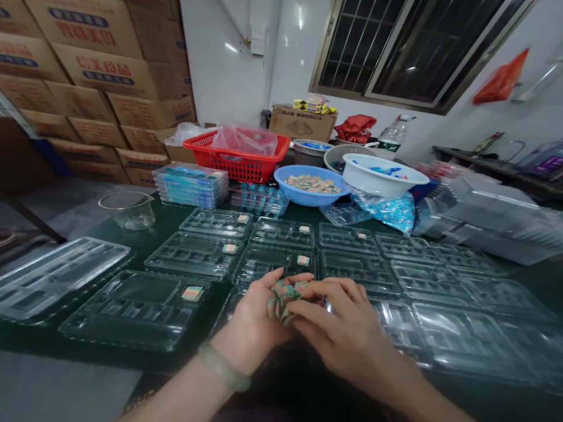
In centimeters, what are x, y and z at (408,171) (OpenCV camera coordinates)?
(44.7, -18.5, 63.0)

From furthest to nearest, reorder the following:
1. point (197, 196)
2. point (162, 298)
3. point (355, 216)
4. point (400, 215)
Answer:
point (355, 216) > point (400, 215) > point (197, 196) > point (162, 298)

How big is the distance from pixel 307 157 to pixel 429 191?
0.556 m

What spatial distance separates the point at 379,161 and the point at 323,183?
0.220m

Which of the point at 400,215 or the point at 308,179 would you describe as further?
the point at 308,179

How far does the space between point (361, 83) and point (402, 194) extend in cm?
179.6

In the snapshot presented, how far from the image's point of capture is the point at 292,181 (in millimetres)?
690

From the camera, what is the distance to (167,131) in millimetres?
1271

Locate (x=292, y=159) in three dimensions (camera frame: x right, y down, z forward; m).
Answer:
(0.056, -0.350, 0.932)

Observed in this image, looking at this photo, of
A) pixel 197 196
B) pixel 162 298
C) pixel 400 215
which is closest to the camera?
pixel 162 298

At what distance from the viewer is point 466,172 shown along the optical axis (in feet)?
2.436

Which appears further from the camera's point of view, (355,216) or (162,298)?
(355,216)

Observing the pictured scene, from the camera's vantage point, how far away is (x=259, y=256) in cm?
39.3

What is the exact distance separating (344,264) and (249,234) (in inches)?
9.11

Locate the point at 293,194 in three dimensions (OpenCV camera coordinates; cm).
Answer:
(3.8, -6.8, 57.2)

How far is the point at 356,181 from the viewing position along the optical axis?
0.546 m

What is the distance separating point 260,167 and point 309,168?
17.8cm

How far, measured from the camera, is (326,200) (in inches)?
22.89

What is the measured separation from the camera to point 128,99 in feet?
3.666

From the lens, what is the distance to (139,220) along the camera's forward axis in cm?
45.6

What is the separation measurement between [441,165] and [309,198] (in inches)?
32.31

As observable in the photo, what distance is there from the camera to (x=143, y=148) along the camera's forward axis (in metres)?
1.360
